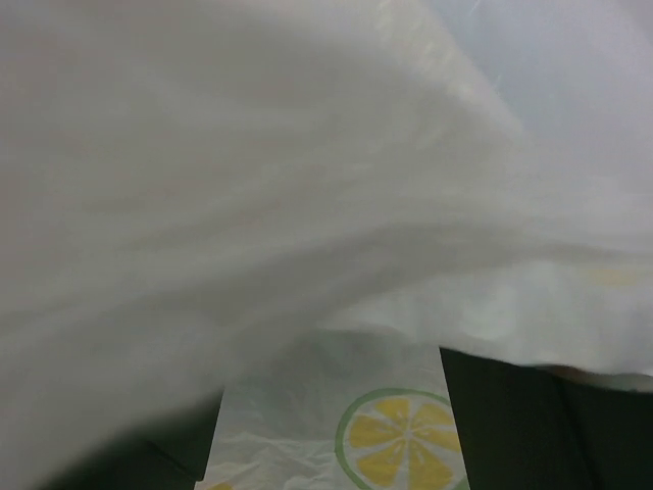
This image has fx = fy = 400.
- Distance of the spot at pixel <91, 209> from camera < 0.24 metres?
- Yes
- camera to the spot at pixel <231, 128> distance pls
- 0.220 metres
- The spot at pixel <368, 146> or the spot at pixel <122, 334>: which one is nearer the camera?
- The spot at pixel <122, 334>
